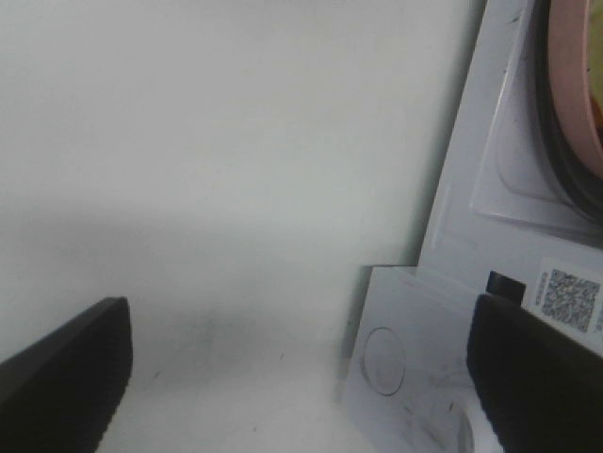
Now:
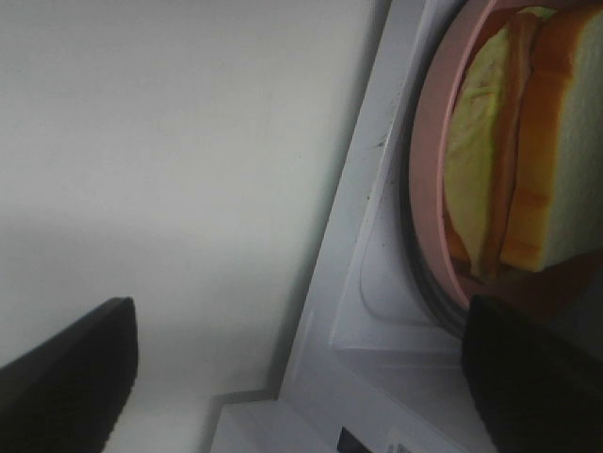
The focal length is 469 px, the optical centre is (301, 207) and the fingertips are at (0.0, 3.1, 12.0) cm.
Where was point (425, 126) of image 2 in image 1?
out of view
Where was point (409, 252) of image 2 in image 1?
[541, 129]
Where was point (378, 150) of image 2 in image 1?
[513, 25]
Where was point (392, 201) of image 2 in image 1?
[524, 78]
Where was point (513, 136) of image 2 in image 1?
out of view
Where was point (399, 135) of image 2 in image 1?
[534, 8]
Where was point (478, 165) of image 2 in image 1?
out of view
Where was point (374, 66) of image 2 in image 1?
out of view
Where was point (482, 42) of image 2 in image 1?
out of view
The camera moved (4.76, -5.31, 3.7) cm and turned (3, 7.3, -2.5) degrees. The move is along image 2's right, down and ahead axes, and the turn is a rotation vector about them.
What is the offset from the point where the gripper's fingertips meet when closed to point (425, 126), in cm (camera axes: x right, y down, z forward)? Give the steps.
Same point in image 1: out of view, so can't triangulate
Estimated depth ~ 23.1 cm
Right of the camera = (x - centre x) * depth / focal length = (425 - 301) * 23.1 / 469 = 6.1 cm
Down from the camera = (y - centre y) * depth / focal length = (126 - 207) * 23.1 / 469 = -4.0 cm
From the fingertips = (right, down, depth) - fingertips = (6.1, -4.0, 23.1) - (0.0, 3.1, 12.0) = (6.1, -7.1, 11.1) cm
Between the fingers? no
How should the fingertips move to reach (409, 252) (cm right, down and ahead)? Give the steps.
Same point in image 1: (541, 129)
Lens distortion: small
Without the rotation = (541, 129) rotated by (-3, -7.3, 2.5) degrees = (471, 166)
Parallax in y = 166 - 252 = -86 px
Pixels from centre = 166 - 207 = -41 px
Depth = (focal length * move down - pixels from centre * move ahead) / parallax = (469 * (-5.31) - (-41) * 3.7) / (-86) = (-2490.39 - (-151.7)) / (-86) = -2338.69 / (-86) = 27.2 cm
Right of the camera = (x - centre x) * depth / focal length = (409 - 301) * 27.2 / 469 = 6.3 cm
Down from the camera = (y - centre y) * depth / focal length = (252 - 207) * 27.2 / 469 = 2.6 cm
From the fingertips = (right, down, depth) - fingertips = (6.3, 2.6, 27.2) - (0.0, 3.1, 12.0) = (6.3, -0.5, 15.2) cm
Between the fingers? no
